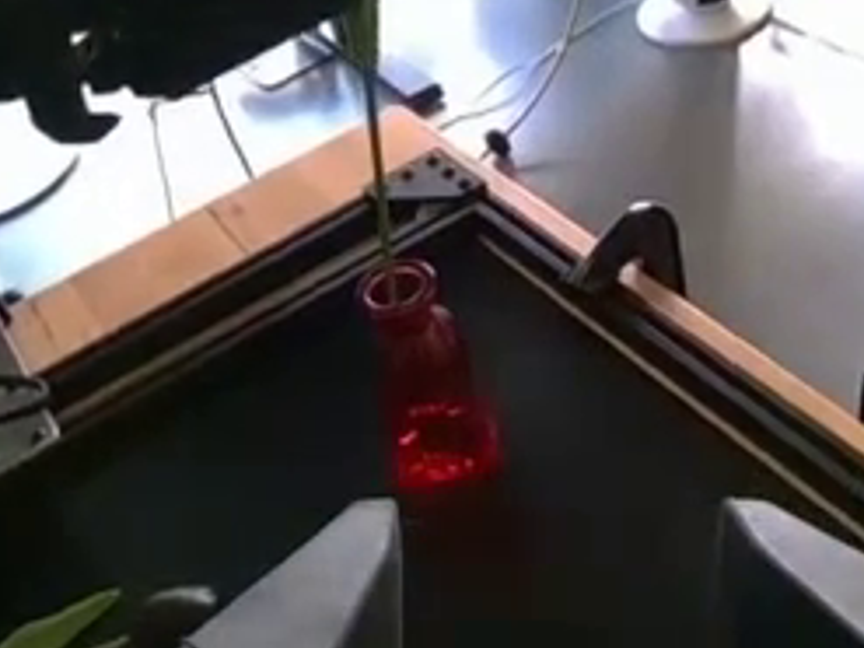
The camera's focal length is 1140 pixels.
**Question:** Wider than 0.03 metres? I mean the red vase at pixel (x=442, y=429).
(a) Yes
(b) No
**Answer:** a

**Question:** how big is the red vase at pixel (x=442, y=429) lengthwise
(a) 0.082 metres
(b) 0.116 metres
(c) 0.057 metres
**Answer:** b

